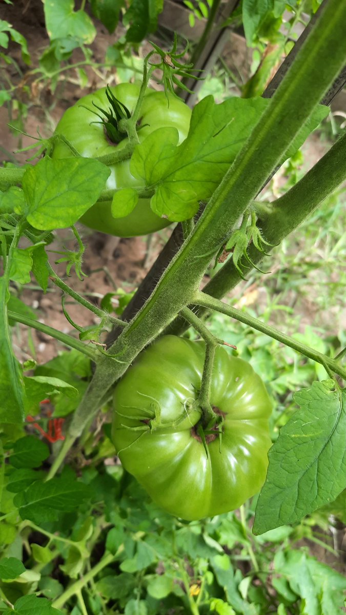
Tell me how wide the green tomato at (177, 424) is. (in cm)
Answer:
9.1
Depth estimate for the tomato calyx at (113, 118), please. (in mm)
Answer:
312
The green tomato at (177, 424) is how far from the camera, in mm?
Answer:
316
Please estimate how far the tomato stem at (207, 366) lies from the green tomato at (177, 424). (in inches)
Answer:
1.4
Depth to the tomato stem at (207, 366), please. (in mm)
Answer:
308
